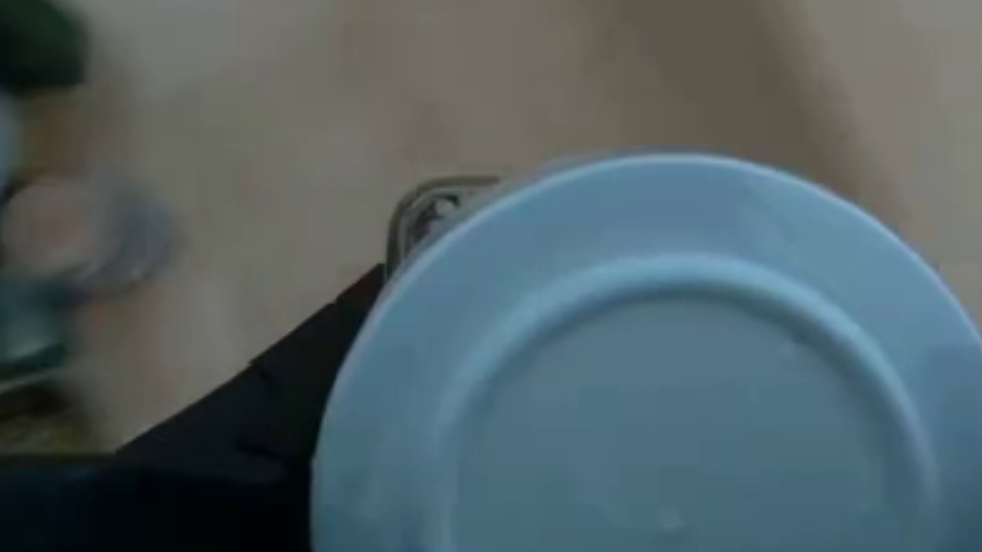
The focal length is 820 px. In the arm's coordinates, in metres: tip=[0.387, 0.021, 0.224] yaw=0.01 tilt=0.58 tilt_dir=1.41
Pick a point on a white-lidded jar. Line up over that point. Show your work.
White-lidded jar: at (666, 380)
Going straight down, the gripper lands at: (586, 296)
Gap right in the picture ~ -0.005 m, after correcting for the viewing angle (in raw pixels, the point is right of the landing spot)
Gap up in the picture ~ -0.008 m
Picture right, in the arm's axes = (cos(yaw), sin(yaw)) = (cos(0.01), sin(0.01)) = (1.000, 0.010)
Picture up, in the arm's axes = (-sin(yaw), cos(yaw)) = (-0.010, 1.000)
Move = gap right * picture right + gap up * picture up = -0.005 * (1.000, 0.010) + (-0.008) * (-0.010, 1.000) = (-0.005, -0.008) m
Target = tip + move = (0.387, 0.021) + (-0.005, -0.008) = (0.382, 0.013) m
Distance to move = sqrt((-0.005)**2 + (-0.008)**2) = 0.009 m
Lined up to begin with (within 0.02 m)? 0.009 < 0.02, so yes
